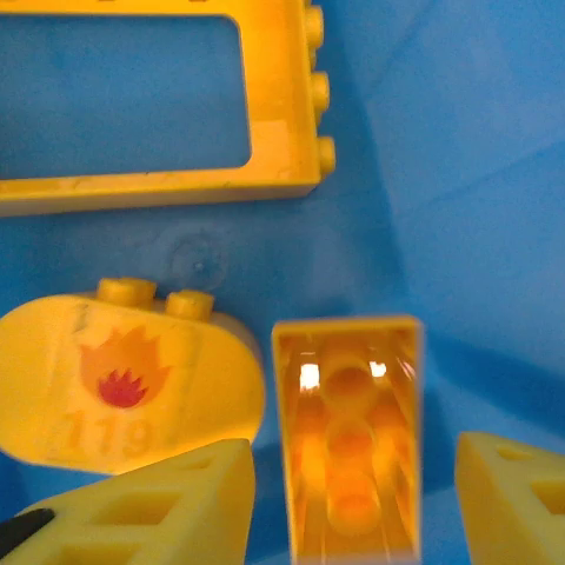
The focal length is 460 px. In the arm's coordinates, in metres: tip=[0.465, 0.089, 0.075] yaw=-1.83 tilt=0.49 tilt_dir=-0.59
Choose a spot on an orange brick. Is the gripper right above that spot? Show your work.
Orange brick: pixel (349, 413)
Going straight down, the gripper lands at: (338, 424)
Error right in the picture ≈ 0.004 m
Error up in the picture ≈ 0.002 m
Picture right, in the arm's axes = (cos(yaw), sin(yaw)) = (cos(-1.83), sin(-1.83)) = (-0.256, -0.967)
Picture up, in the arm's axes = (-sin(yaw), cos(yaw)) = (0.967, -0.256)
Move = error right × picture right + error up × picture up = 0.004 × (-0.256, -0.967) + 0.002 × (0.967, -0.256) = (0.001, -0.004) m
New position = tip + move = (0.465, 0.089) + (0.001, -0.004) = (0.466, 0.085) m
Distance to move = √(0.001² + (-0.004)²) = 0.004 m
Lined up (within 0.02 m)? 0.004 < 0.02, so yes
